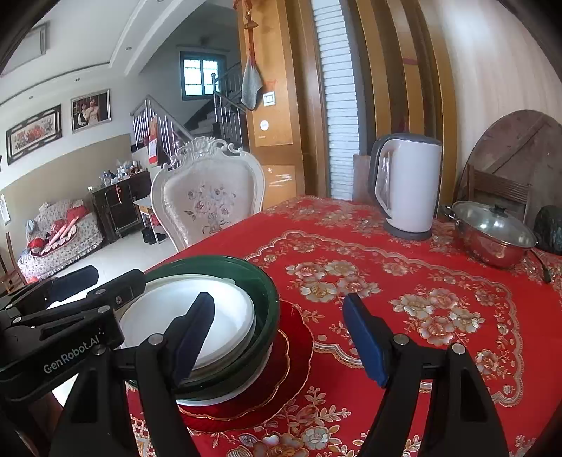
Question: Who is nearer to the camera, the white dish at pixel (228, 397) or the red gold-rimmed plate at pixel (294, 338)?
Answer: The white dish.

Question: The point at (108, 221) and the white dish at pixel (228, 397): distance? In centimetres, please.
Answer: Around 324.5 centimetres.

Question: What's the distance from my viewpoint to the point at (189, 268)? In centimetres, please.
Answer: Around 24.2 centimetres.

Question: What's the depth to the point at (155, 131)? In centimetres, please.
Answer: Around 227.0 centimetres.

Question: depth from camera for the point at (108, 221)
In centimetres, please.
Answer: Around 235.2 centimetres.

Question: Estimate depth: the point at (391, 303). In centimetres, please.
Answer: Around 28.9 centimetres.

